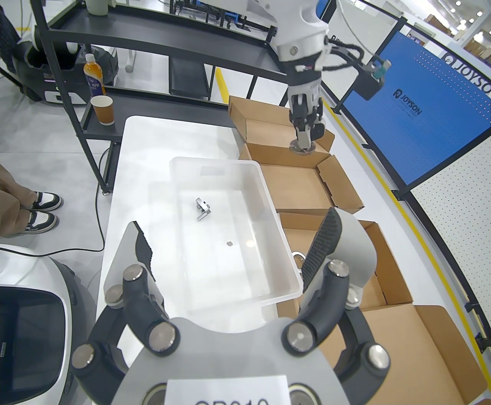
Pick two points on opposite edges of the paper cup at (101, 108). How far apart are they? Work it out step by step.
Actual span ≈ 10.9 cm
Opposite edges: (101, 95), (103, 125)
Span in the image = √((103 - 101)² + (125 - 95)²) = 30 px
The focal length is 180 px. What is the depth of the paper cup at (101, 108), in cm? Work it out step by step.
Depth = focal length · actual span / span in the image = 180 · 10.9 / 30 = 65.4 cm
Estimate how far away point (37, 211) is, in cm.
80.7
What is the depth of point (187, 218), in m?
0.39
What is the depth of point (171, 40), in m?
0.61
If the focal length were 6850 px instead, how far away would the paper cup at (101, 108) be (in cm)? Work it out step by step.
Depth = focal length · actual span / span in the image = 6850 · 10.9 / 30 = 2488.8 cm
